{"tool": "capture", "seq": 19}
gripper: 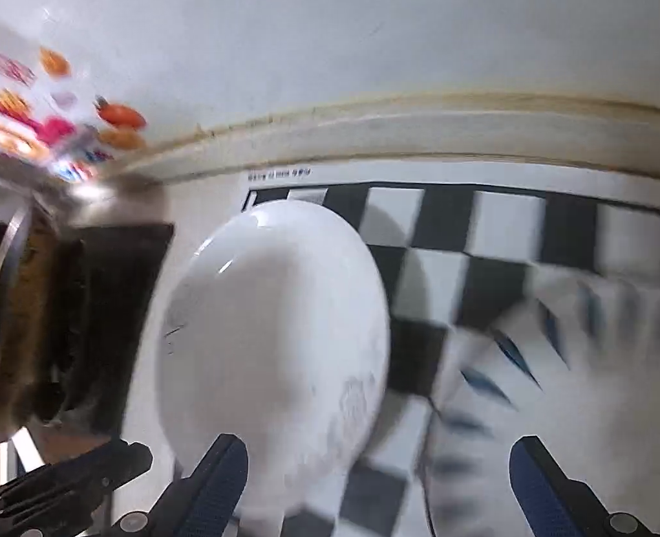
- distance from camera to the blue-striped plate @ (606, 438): 5.6 inches.
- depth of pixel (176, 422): 11.2 inches.
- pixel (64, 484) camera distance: 7.3 inches.
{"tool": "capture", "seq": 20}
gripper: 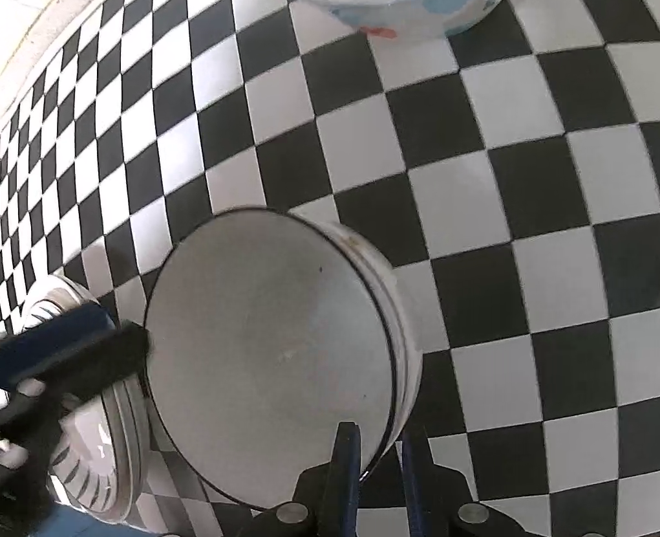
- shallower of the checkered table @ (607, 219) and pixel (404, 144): The checkered table @ (607, 219).
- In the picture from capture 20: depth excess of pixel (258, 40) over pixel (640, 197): 2.9 inches.
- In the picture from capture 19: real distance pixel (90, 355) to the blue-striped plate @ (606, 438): 19.4 inches.
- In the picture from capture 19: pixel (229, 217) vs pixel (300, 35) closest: Pixel (300, 35).
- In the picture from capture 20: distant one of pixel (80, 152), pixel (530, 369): Pixel (80, 152).
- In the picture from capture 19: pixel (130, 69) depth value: 10.6 inches.
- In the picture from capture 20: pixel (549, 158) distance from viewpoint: 5.7 inches.
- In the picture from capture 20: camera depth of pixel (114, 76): 10.2 inches.
